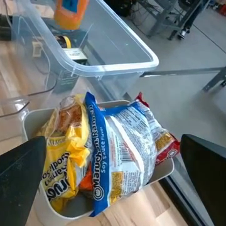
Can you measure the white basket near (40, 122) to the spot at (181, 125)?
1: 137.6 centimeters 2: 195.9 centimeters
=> 2: 195.9 centimeters
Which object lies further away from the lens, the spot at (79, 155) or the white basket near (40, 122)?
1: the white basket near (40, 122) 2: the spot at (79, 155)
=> 1: the white basket near (40, 122)
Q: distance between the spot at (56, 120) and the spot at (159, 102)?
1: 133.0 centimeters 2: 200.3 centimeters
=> 2: 200.3 centimeters
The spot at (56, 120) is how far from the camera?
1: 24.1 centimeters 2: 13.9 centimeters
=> 1: 24.1 centimeters
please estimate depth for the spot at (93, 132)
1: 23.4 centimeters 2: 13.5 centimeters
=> 1: 23.4 centimeters
